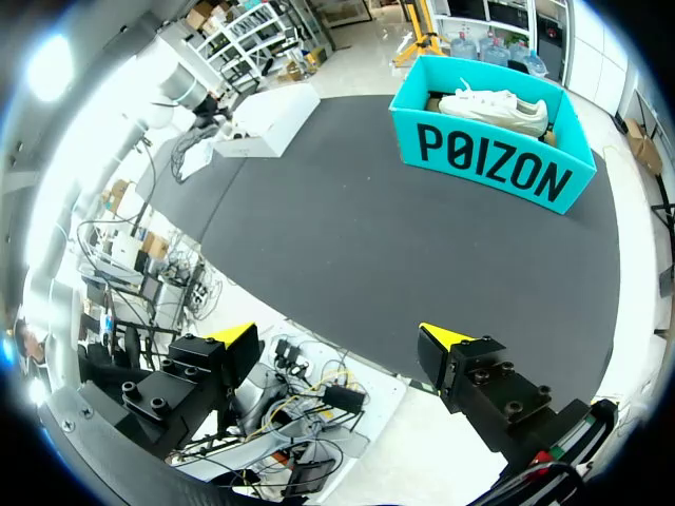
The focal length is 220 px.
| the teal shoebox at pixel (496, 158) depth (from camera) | 30.3 cm |
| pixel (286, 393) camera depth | 98.4 cm |
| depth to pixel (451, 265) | 36.6 cm |
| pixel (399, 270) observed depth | 40.0 cm |
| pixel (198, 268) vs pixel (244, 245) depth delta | 114.4 cm |
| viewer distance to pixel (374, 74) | 194.3 cm |
